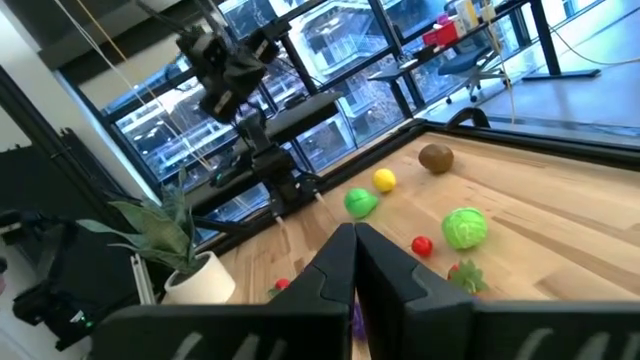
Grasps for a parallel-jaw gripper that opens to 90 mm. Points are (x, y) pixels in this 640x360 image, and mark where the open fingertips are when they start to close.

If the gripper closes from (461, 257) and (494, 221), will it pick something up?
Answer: Yes

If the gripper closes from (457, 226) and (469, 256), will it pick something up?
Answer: Yes

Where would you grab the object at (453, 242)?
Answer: [[442, 256], [491, 217]]

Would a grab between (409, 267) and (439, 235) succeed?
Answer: Yes

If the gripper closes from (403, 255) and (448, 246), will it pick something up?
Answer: No

